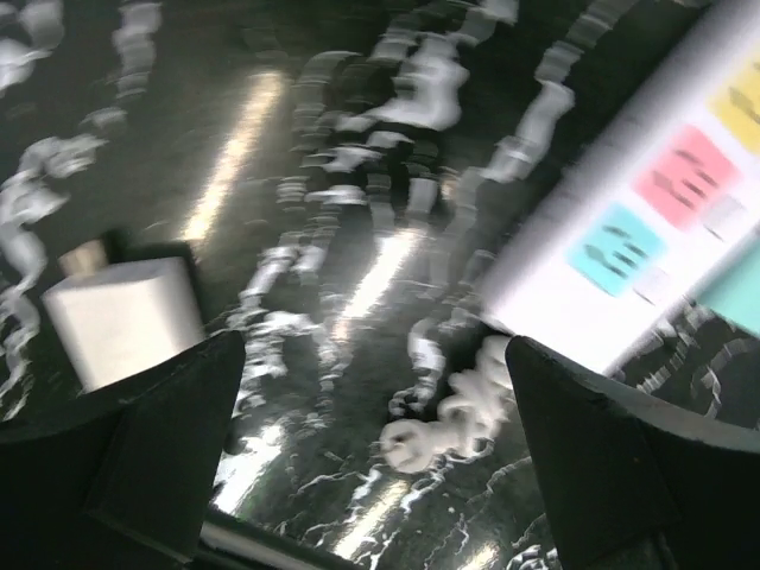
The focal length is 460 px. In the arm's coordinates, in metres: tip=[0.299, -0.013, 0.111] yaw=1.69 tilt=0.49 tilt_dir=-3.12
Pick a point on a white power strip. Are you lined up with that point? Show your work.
White power strip: at (656, 210)
Where the gripper would land: (368, 253)
Gap right in the image ≈ 0.130 m
Gap up in the image ≈ 0.030 m
Image right, in the arm's axes = (cos(yaw), sin(yaw)) = (cos(1.69), sin(1.69)) = (-0.119, 0.993)
Image up, in the arm's axes = (-sin(yaw), cos(yaw)) = (-0.993, -0.119)
Move = gap right · image right + gap up · image up = 0.130 · (-0.119, 0.993) + 0.030 · (-0.993, -0.119) = (-0.045, 0.126) m
Goal = tip + move = (0.299, -0.013) + (-0.045, 0.126) = (0.254, 0.113) m
Length of the move = √((-0.045)² + 0.126²) = 0.134 m
Lined up (within 0.02 m)? 0.134 ≥ 0.02, so no
